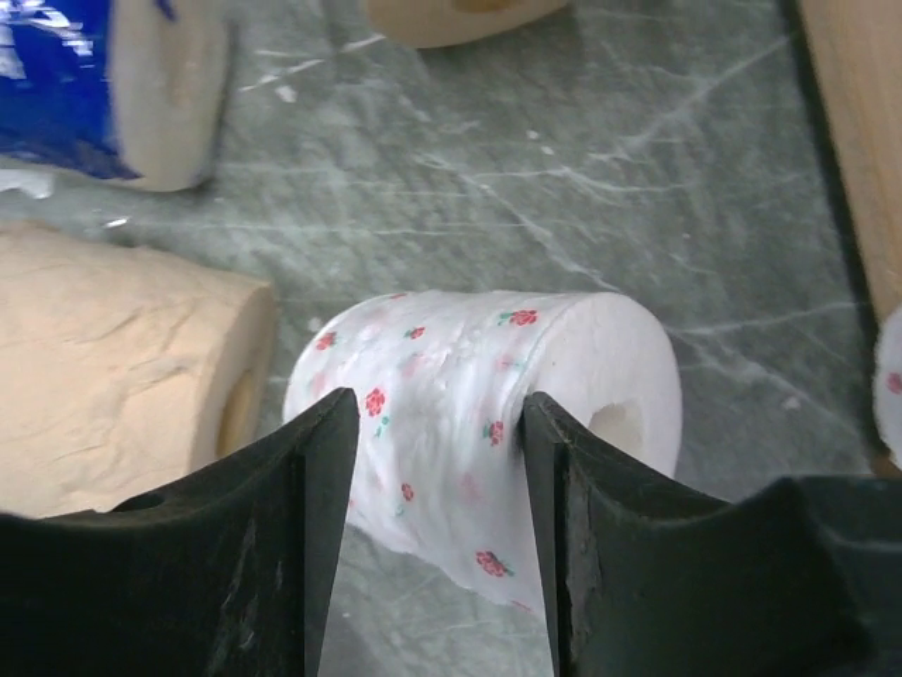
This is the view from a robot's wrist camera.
1. Should the camera pan left to bring the tan roll seen at column 136, row 351 to the centre of the shot?
yes
2. If I drag the tan roll seen at column 136, row 351 straight toward the white paper towel roll seen at column 440, row 366, which way does it move in the image, right or left?
right
